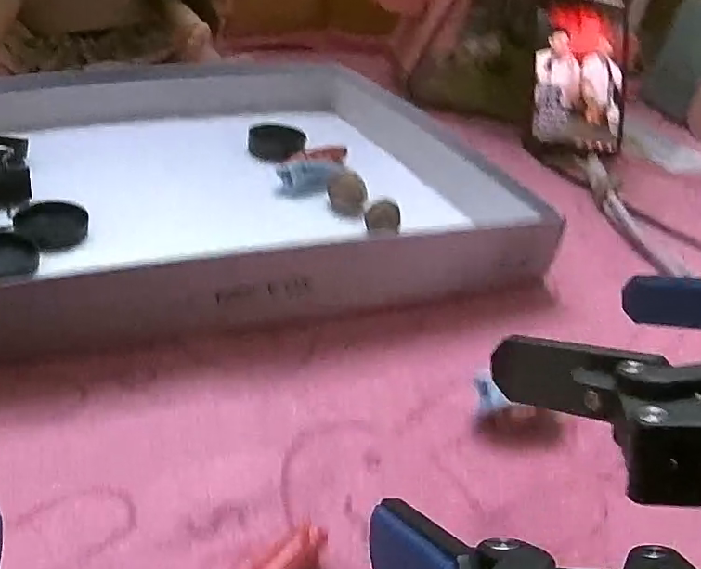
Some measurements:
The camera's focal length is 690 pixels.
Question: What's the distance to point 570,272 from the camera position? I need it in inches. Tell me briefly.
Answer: I'd estimate 13.8 inches.

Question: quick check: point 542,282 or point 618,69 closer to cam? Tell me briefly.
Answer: Point 542,282 is closest.

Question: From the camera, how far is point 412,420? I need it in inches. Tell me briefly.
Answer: 9.2 inches.

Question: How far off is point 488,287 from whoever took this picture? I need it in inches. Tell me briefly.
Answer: It's 12.3 inches away.

